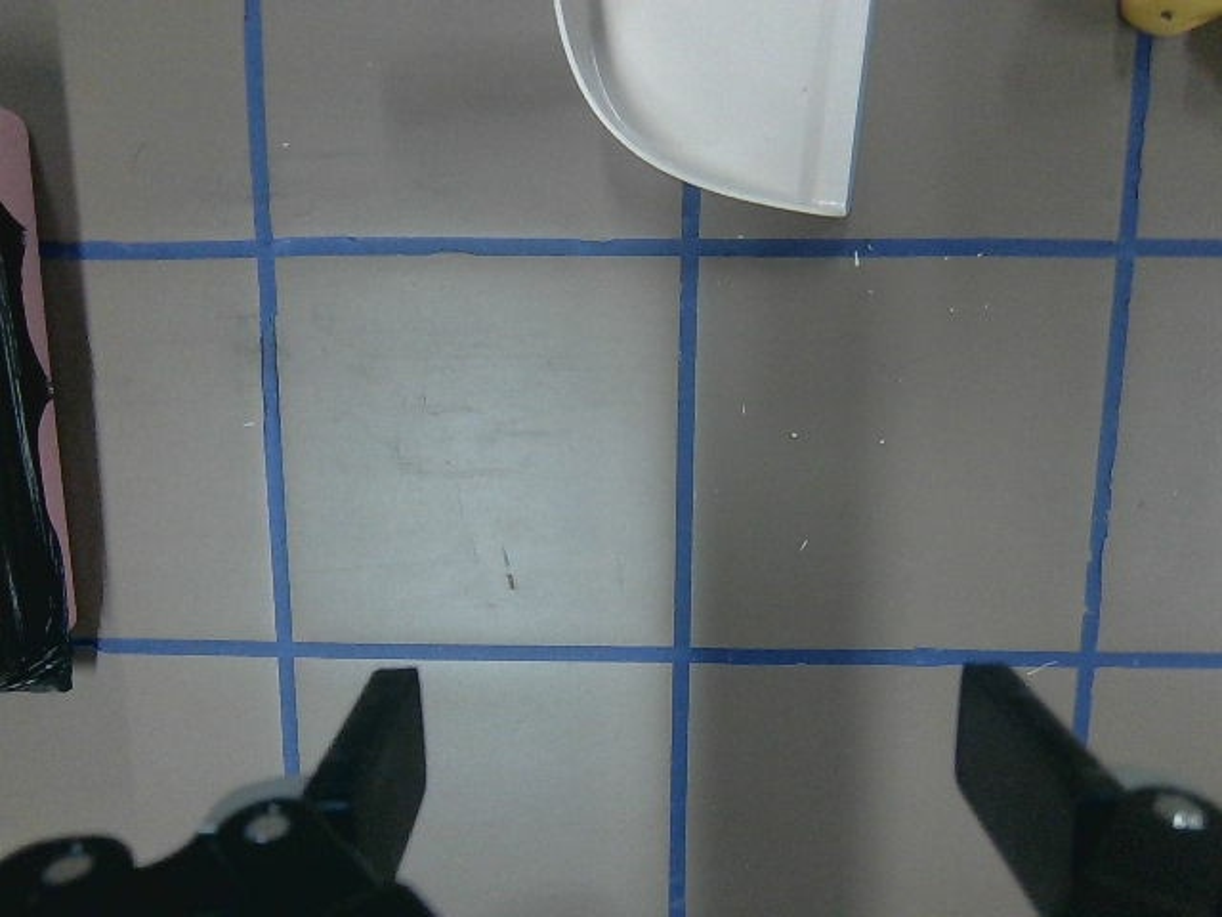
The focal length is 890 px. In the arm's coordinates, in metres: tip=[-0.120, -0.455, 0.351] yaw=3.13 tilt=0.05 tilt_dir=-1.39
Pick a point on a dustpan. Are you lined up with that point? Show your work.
Dustpan: at (732, 94)
Spot straight below the gripper: (667, 425)
Gap right in the picture ≈ 0.037 m
Gap up in the picture ≈ 0.179 m
Picture right, in the arm's axes = (cos(yaw), sin(yaw)) = (cos(3.13), sin(3.13)) = (-1.000, 0.012)
Picture up, in the arm's axes = (-sin(yaw), cos(yaw)) = (-0.012, -1.000)
Move = gap right · picture right + gap up · picture up = 0.037 · (-1.000, 0.012) + 0.179 · (-0.012, -1.000) = (-0.039, -0.179) m
Target = tip + move = (-0.120, -0.455) + (-0.039, -0.179) = (-0.159, -0.634) m
Length of the move = √((-0.039)² + (-0.179)²) = 0.183 m
Lined up (within 0.02 m)? 0.183 ≥ 0.02, so no
